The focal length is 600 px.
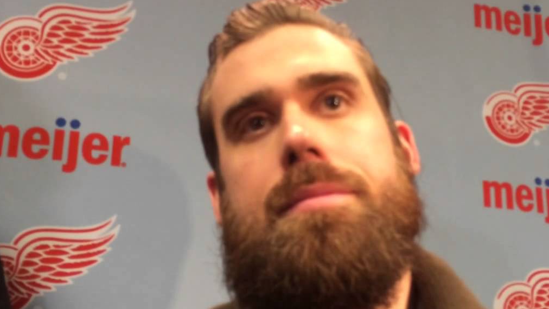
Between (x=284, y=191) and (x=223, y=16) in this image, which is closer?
(x=284, y=191)

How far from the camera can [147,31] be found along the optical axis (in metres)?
1.05

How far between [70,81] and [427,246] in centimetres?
65

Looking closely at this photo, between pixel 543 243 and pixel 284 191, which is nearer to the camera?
pixel 284 191

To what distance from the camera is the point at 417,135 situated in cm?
106

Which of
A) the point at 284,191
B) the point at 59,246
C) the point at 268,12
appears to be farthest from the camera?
the point at 59,246

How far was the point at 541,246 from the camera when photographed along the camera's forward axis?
1036 millimetres

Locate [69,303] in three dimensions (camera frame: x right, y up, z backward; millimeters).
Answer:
(-308, -223, -902)

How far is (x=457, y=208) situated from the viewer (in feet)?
3.39

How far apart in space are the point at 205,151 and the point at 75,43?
15.3 inches

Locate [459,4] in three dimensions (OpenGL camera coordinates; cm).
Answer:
(36, 29, -116)

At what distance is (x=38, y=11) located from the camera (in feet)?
3.36

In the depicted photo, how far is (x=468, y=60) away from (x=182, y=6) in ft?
1.77

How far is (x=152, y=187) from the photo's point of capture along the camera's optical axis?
0.97 metres

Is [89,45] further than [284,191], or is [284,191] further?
[89,45]

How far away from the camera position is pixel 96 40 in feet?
3.36

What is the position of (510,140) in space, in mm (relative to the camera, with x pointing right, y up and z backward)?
(432, 26, -1088)

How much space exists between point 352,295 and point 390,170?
0.14 m

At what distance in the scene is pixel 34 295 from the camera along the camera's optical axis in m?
0.90

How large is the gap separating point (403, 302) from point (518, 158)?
535mm

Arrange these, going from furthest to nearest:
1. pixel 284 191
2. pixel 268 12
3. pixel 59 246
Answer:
pixel 59 246 → pixel 268 12 → pixel 284 191

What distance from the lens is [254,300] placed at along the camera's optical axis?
25.2 inches

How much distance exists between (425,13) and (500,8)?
158 millimetres
